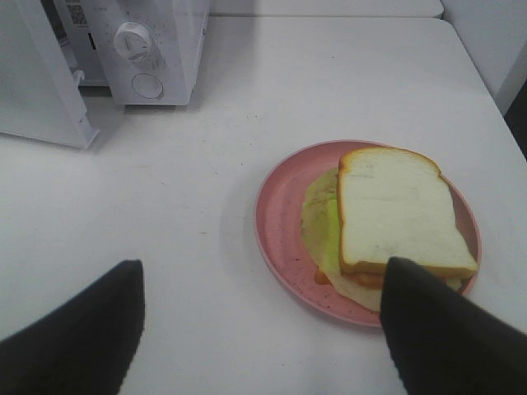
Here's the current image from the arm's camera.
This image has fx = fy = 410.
- Could you tell me how far to the left or right the sandwich located at x=395, y=218 is from the fingers? Roughly is fine. Write numbers in words.
- Right by one hundred twenty-two millimetres
- Where along the depth axis is the sandwich located at x=395, y=218, counting from the camera? Roughly is fine. Write numbers in words.
- Three hundred sixty-seven millimetres
